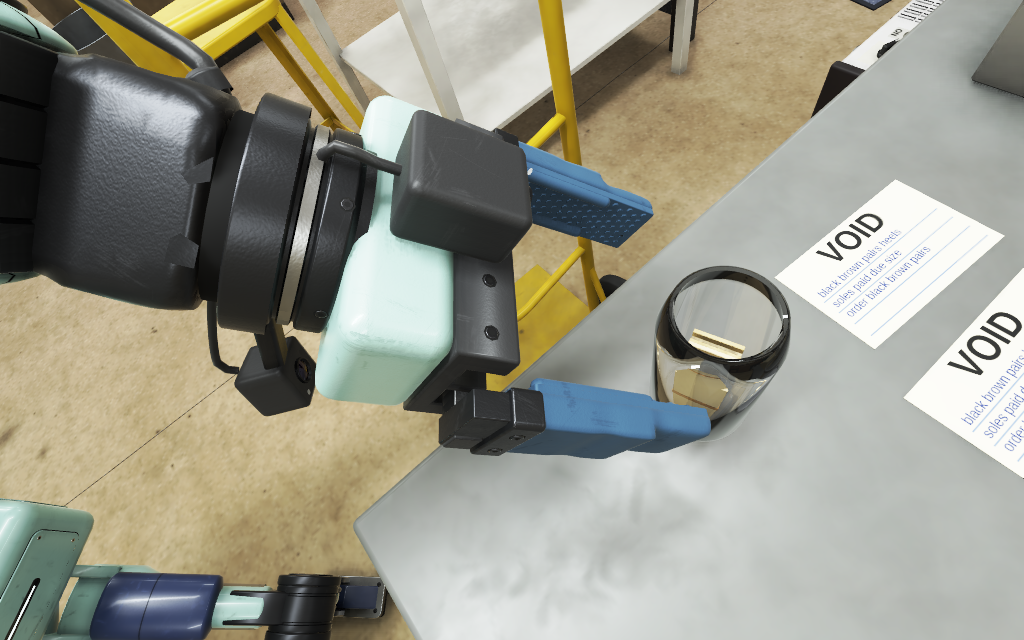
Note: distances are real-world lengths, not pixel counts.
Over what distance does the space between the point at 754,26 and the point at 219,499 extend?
2.108 metres

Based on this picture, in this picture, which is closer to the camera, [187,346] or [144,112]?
[144,112]

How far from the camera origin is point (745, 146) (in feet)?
4.415

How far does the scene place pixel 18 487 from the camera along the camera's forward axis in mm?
1325

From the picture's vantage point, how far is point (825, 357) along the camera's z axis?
312mm

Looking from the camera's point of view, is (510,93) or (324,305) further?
(510,93)

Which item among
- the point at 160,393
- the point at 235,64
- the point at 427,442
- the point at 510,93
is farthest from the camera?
the point at 235,64

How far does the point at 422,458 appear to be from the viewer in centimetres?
111.5

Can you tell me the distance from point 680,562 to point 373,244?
0.255 meters

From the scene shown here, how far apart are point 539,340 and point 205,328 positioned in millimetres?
1040

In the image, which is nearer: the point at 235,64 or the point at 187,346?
the point at 187,346

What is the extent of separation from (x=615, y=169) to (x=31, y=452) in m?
1.878

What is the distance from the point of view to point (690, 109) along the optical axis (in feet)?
4.784

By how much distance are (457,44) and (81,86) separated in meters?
1.514

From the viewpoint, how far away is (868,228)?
0.347 metres

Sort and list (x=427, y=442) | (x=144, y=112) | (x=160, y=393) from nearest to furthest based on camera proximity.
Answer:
(x=144, y=112)
(x=427, y=442)
(x=160, y=393)

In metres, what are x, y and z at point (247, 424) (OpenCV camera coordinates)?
(-0.699, 0.276, 1.262)

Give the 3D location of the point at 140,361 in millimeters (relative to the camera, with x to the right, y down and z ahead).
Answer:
(-1128, 126, 1452)

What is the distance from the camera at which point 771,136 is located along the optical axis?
134.3 cm

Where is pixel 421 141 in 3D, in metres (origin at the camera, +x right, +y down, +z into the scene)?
(-0.024, -0.047, 0.126)

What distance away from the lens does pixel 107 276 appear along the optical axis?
118 millimetres

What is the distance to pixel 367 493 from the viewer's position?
1.103m

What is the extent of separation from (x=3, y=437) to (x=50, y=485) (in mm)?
299
